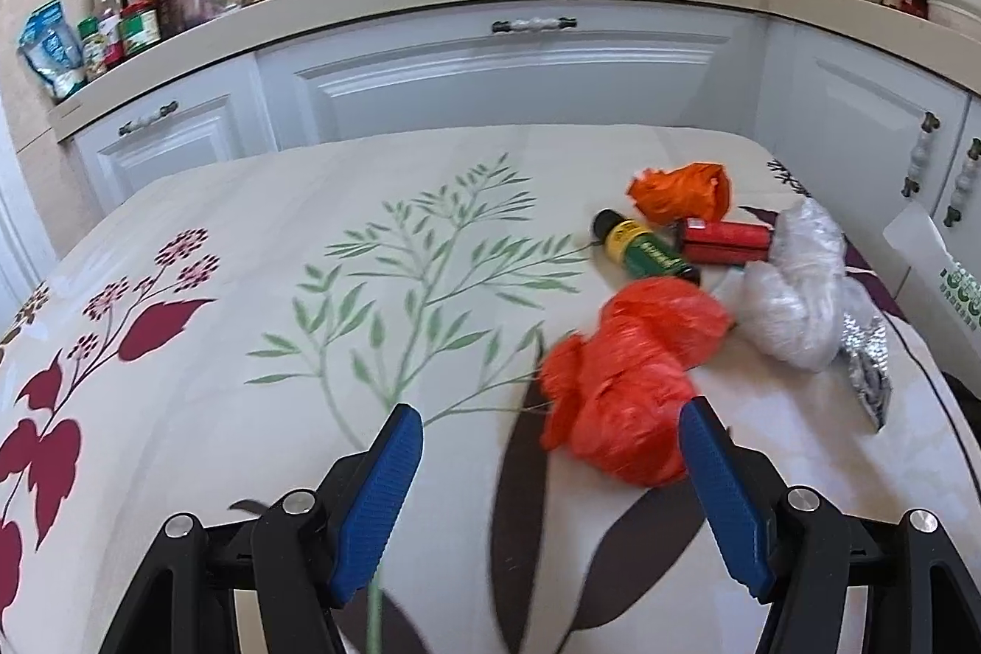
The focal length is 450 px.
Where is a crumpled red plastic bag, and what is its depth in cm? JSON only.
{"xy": [629, 384], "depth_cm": 13.1}
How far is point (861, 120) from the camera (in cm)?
50.1
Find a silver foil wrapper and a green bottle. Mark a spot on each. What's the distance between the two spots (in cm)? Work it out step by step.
Silver foil wrapper: at (868, 366), depth ≈ 15.4 cm
Green bottle: at (643, 248), depth ≈ 21.8 cm
Offset in the image plane ≈ 10.2 cm
Depth offset = 21.8 - 15.4 = 6.4 cm
Distance = sqrt(offset in the image plane^2 + depth offset^2) = sqrt(10.2^2 + 6.4^2) = 12.0 cm
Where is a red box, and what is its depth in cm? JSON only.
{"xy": [724, 242], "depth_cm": 22.7}
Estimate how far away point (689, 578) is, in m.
0.118
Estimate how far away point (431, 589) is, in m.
0.117
